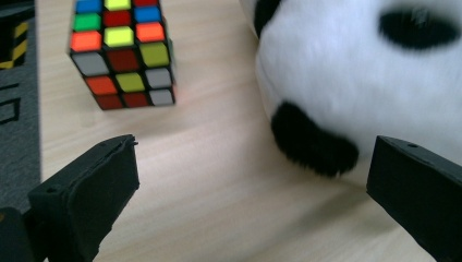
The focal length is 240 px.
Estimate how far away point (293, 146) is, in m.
0.107
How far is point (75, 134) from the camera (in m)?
0.168
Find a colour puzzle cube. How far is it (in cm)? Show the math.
Location: (121, 51)
Opposite edges: (71, 56), (171, 50)
Apparent size = √((171 - 71)² + (56 - 50)²) = 100 px
Physical size ≈ 5.6 cm
Depth = focal length × physical size / apparent size = 240 × 5.6 / 100 = 13.4 cm
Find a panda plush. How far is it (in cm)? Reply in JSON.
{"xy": [359, 59], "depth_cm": 9.3}
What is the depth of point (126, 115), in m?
0.178
